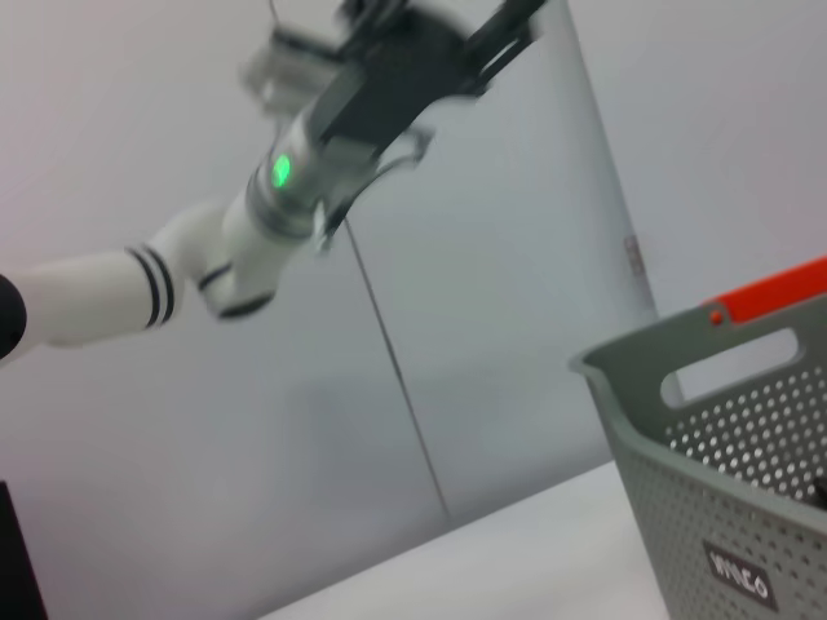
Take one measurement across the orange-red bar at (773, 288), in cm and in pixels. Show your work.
True size ≈ 2.5 cm
Edge pixels: (770, 277), (781, 308)
Size in the image = √((781 − 770)² + (308 − 277)²) = 33 px
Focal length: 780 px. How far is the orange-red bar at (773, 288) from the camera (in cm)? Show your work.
Depth = focal length × true size / size in the image = 780 × 2.5 / 33 = 59.1 cm
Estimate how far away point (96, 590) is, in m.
0.78
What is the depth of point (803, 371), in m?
0.59
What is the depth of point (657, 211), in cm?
84.0
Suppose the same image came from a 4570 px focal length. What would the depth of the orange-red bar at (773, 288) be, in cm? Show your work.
Depth = focal length × true size / size in the image = 4570 × 2.5 / 33 = 346.2 cm
